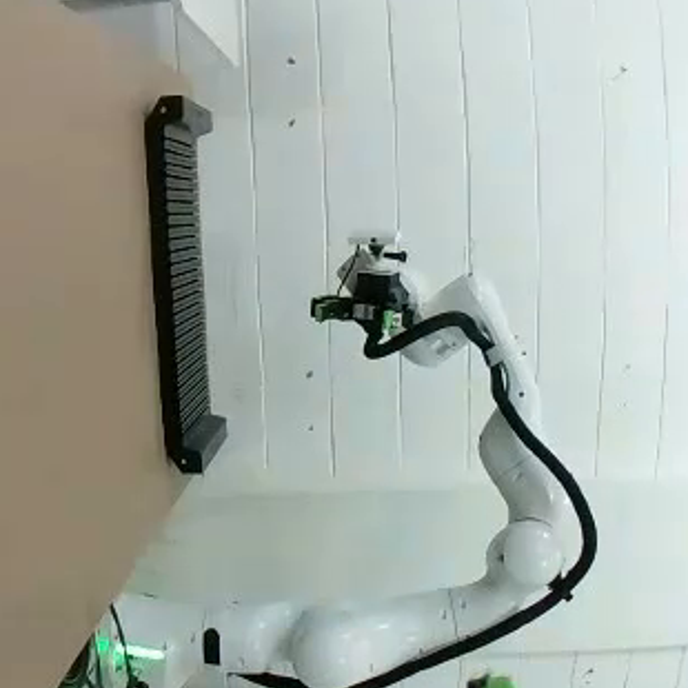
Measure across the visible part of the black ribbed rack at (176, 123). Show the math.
Real size ≈ 48.2 cm
Edges: (176, 96), (195, 470)
Size in pixels = √((195 − 176)² + (470 − 96)²) = 374 px
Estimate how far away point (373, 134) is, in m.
2.07
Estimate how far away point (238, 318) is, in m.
2.23
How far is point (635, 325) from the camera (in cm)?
210.0
